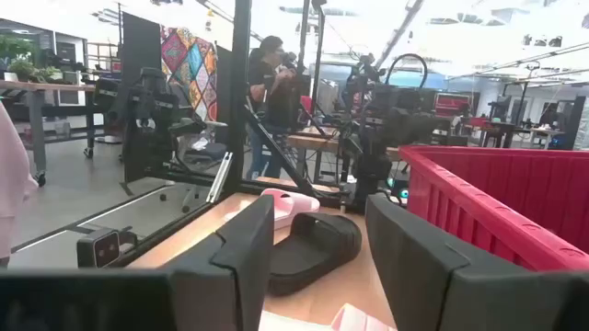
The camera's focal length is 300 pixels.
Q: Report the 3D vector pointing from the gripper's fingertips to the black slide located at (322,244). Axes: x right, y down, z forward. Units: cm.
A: (3.6, 11.5, 39.0)
